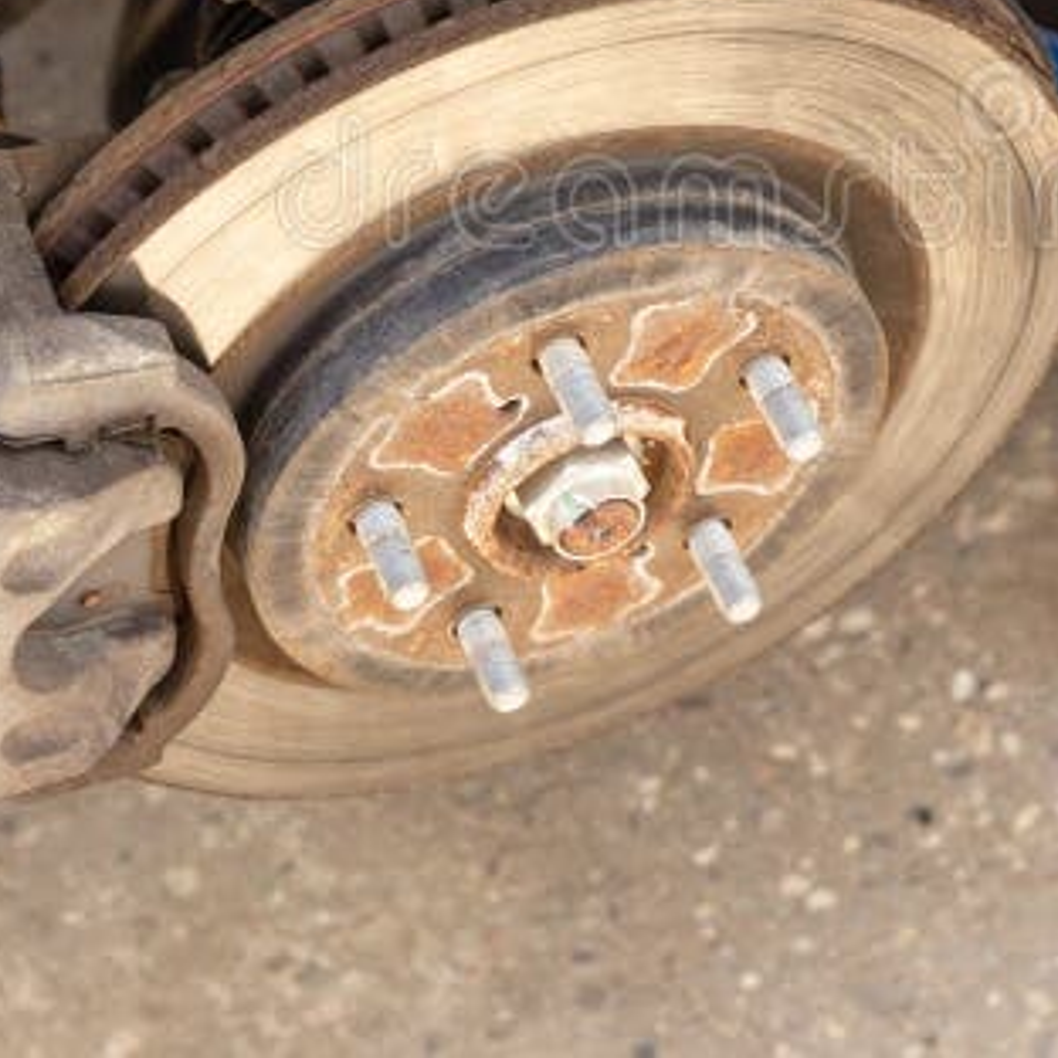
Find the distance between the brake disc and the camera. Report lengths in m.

1.32 m or so.

